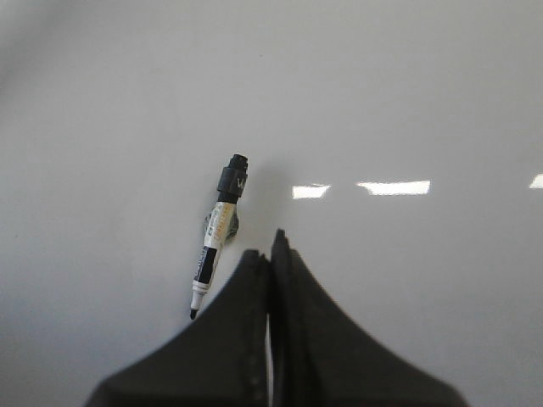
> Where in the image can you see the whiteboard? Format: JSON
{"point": [424, 102]}
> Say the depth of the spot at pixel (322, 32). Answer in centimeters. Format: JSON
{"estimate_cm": 39.0}
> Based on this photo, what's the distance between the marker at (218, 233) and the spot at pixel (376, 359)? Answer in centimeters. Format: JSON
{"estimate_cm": 28.5}
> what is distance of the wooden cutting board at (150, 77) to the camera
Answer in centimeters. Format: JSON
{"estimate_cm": null}
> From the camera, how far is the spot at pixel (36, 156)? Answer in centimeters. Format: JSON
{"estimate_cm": 37.1}
